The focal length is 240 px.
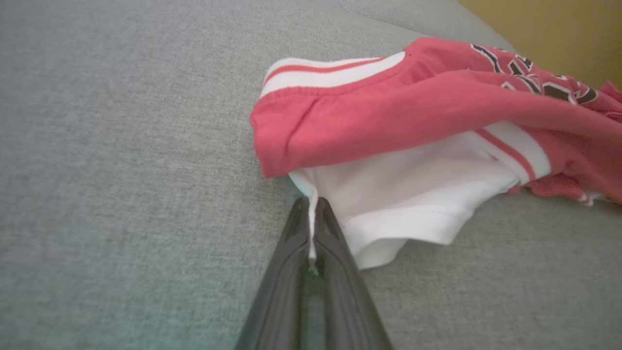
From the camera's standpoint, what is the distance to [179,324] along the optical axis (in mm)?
71

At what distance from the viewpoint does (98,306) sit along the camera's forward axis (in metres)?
0.068

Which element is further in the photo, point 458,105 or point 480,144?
point 480,144

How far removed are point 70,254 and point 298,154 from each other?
8.0 centimetres

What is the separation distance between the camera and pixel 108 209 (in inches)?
3.21

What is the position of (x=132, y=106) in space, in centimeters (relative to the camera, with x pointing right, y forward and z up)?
(-8.2, 10.7, 3.6)

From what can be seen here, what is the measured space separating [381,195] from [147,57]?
14.5cm

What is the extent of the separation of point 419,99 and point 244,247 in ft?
0.274

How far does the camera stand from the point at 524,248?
11.7 cm

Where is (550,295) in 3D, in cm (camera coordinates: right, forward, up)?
(11.5, 10.8, -5.3)

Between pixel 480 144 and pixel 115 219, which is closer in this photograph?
pixel 115 219

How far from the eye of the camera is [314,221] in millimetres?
87

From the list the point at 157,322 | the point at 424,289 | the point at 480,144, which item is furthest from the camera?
the point at 480,144

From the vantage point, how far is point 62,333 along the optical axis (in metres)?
0.063

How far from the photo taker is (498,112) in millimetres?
89

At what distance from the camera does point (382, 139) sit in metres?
0.087

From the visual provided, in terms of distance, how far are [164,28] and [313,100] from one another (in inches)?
5.11

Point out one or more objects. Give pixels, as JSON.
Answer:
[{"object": "garment", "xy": [413, 145]}]
